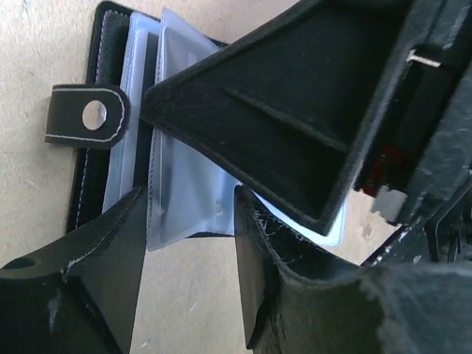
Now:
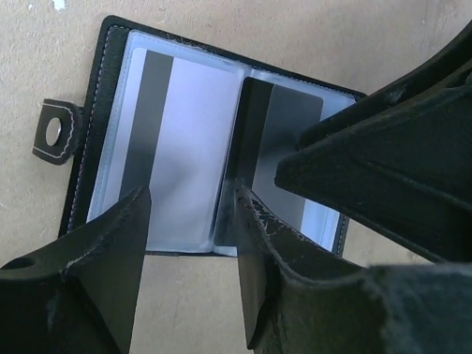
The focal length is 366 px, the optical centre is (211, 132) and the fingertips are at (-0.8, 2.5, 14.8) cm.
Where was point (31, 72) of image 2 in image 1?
[67, 46]
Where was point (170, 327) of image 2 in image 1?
[185, 310]
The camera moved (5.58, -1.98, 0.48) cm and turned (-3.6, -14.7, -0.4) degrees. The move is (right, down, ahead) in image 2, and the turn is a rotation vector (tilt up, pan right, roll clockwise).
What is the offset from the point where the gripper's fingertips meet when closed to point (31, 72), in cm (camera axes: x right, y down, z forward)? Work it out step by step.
Same point in image 1: (67, 46)
Lens distortion: small
With the camera's turn undone = (67, 46) rotated by (3.6, 14.7, 0.4) degrees = (167, 27)
Parallax in x = 167 − 31 = 136 px
Pixels from centre = 167 − 211 = -44 px
Depth = (focal length × move right − pixels from centre × move ahead) / parallax = (366 × 5.58 − (-44) × 0.48) / 136 = (2042.28 − (-21.12)) / 136 = 2063.4 / 136 = 15.2 cm
Right of the camera = (x − centre x) × depth / focal length = (31 − 211) × 15.2 / 366 = -7.5 cm
Down from the camera = (y − centre y) × depth / focal length = (72 − 132) × 15.2 / 366 = -2.5 cm
Offset = (right, down, depth) − fingertips = (-7.5, -2.5, 15.2) − (-0.8, 2.5, 14.8) = (-6.7, -5.0, 0.4) cm
Between the fingers? no
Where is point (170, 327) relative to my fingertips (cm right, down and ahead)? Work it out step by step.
Same point in image 1: (185, 310)
Lens distortion: small
With the camera's turn undone = (185, 310) rotated by (3.6, 14.7, 0.4) degrees = (278, 285)
Parallax in x = 278 − 170 = 108 px
Pixels from centre = 278 − 211 = 67 px
Depth = (focal length × move right − pixels from centre × move ahead) / parallax = (366 × 5.58 − 67 × 0.48) / 108 = (2042.28 − 32.16) / 108 = 2010.12 / 108 = 18.6 cm
Right of the camera = (x − centre x) × depth / focal length = (170 − 211) × 18.6 / 366 = -2.1 cm
Down from the camera = (y − centre y) × depth / focal length = (327 − 132) × 18.6 / 366 = 9.9 cm
Offset = (right, down, depth) − fingertips = (-2.1, 9.9, 18.6) − (-0.8, 2.5, 14.8) = (-1.3, 7.4, 3.8) cm
Between the fingers? no
